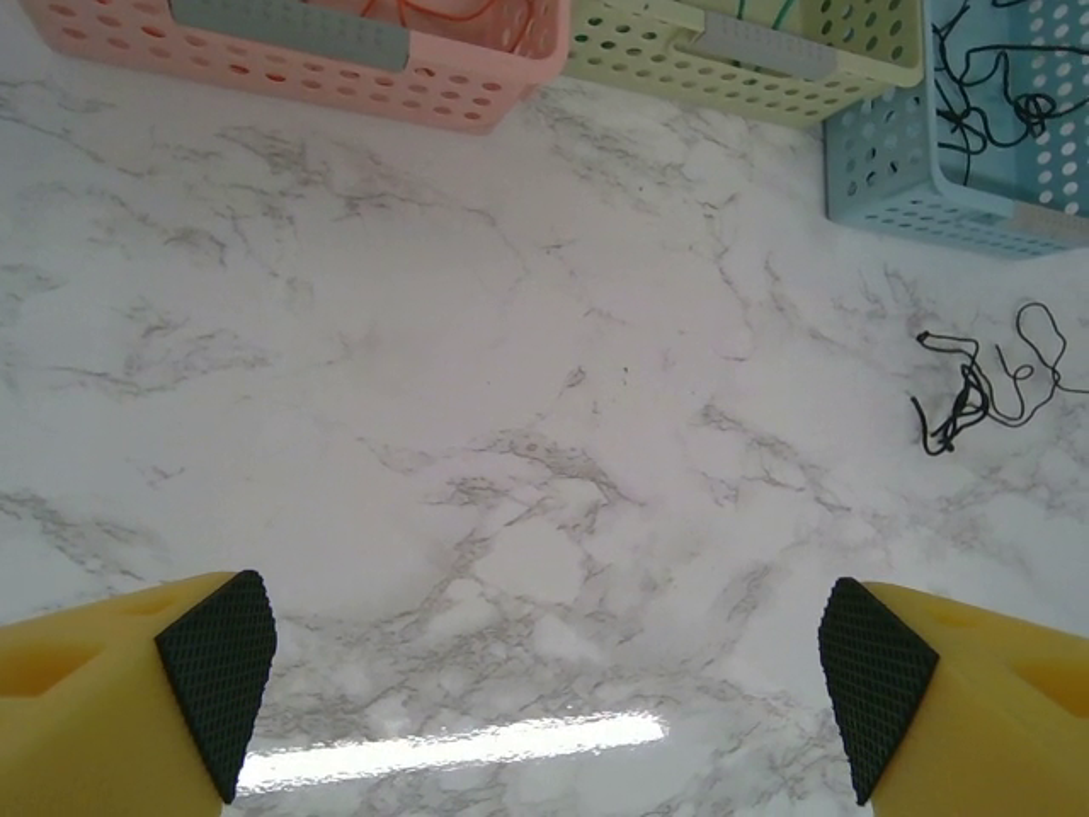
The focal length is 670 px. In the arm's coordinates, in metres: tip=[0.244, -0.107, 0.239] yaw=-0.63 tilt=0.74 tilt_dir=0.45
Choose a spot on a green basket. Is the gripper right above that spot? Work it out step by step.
Green basket: pixel (834, 51)
Spot straight below the gripper: (353, 525)
Offset right in the picture ≈ 0.212 m
Offset up in the picture ≈ 0.237 m
Picture right, in the arm's axes = (cos(yaw), sin(yaw)) = (cos(-0.63), sin(-0.63)) = (0.808, -0.589)
Picture up, in the arm's axes = (-sin(yaw), cos(yaw)) = (0.589, 0.808)
Move = offset right * picture right + offset up * picture up = 0.212 * (0.808, -0.589) + 0.237 * (0.589, 0.808) = (0.311, 0.067) m
New position = tip + move = (0.244, -0.107) + (0.311, 0.067) = (0.555, -0.040) m
Distance to move = sqrt(0.311^2 + 0.067^2) = 0.318 m
Lined up (within 0.02 m)? 0.318 >= 0.02, so no
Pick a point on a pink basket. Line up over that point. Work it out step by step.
Pink basket: pixel (467, 72)
Spot straight below the gripper: (353, 525)
Offset right in the picture ≈ 0.025 m
Offset up in the picture ≈ 0.181 m
Picture right, in the arm's axes = (cos(yaw), sin(yaw)) = (cos(-0.63), sin(-0.63)) = (0.808, -0.589)
Picture up, in the arm's axes = (-sin(yaw), cos(yaw)) = (0.589, 0.808)
Move = offset right * picture right + offset up * picture up = 0.025 * (0.808, -0.589) + 0.181 * (0.589, 0.808) = (0.127, 0.132) m
New position = tip + move = (0.244, -0.107) + (0.127, 0.132) = (0.371, 0.025) m
Distance to move = sqrt(0.127^2 + 0.132^2) = 0.183 m
Already lined up (within 0.02 m)? 0.183 >= 0.02, so no
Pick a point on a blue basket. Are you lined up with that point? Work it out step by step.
Blue basket: pixel (894, 182)
Spot straight below the gripper: (353, 525)
Offset right in the picture ≈ 0.281 m
Offset up in the picture ≈ 0.193 m
Picture right, in the arm's axes = (cos(yaw), sin(yaw)) = (cos(-0.63), sin(-0.63)) = (0.808, -0.589)
Picture up, in the arm's axes = (-sin(yaw), cos(yaw)) = (0.589, 0.808)
Move = offset right * picture right + offset up * picture up = 0.281 * (0.808, -0.589) + 0.193 * (0.589, 0.808) = (0.341, -0.010) m
New position = tip + move = (0.244, -0.107) + (0.341, -0.010) = (0.585, -0.117) m
Distance to move = sqrt(0.341^2 + (-0.010)^2) = 0.341 m
Lined up (within 0.02 m)? 0.341 >= 0.02, so no
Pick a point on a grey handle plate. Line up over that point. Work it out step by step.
Grey handle plate: pixel (727, 38)
Spot straight below the gripper: (353, 525)
Offset right in the picture ≈ 0.147 m
Offset up in the picture ≈ 0.227 m
Picture right, in the arm's axes = (cos(yaw), sin(yaw)) = (cos(-0.63), sin(-0.63)) = (0.808, -0.589)
Picture up, in the arm's axes = (-sin(yaw), cos(yaw)) = (0.589, 0.808)
Move = offset right * picture right + offset up * picture up = 0.147 * (0.808, -0.589) + 0.227 * (0.589, 0.808) = (0.252, 0.097) m
New position = tip + move = (0.244, -0.107) + (0.252, 0.097) = (0.496, -0.010) m
Distance to move = sqrt(0.252^2 + 0.097^2) = 0.270 m
Already lined up (within 0.02 m)? 0.270 >= 0.02, so no
